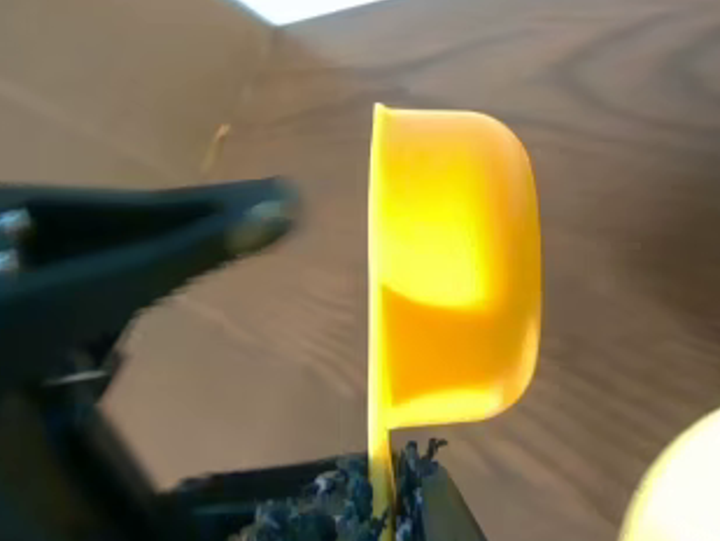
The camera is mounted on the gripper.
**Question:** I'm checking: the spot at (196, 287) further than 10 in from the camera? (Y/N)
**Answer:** Y.

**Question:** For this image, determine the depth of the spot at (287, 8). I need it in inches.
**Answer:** 33.8 in.

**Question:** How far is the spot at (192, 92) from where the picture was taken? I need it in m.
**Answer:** 0.888 m.

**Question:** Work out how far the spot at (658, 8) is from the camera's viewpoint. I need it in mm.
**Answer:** 449 mm.

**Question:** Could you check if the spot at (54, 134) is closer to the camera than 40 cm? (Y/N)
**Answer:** N.

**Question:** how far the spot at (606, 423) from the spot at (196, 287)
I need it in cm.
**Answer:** 52.9 cm.

